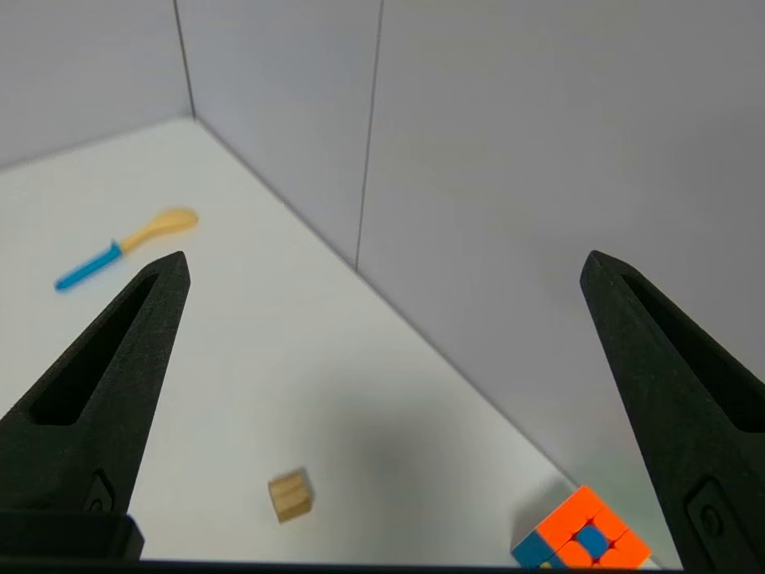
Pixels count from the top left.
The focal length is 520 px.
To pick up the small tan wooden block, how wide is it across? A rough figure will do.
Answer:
Something like 3 cm.
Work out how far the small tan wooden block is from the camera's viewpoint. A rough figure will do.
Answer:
It's about 41 cm away.
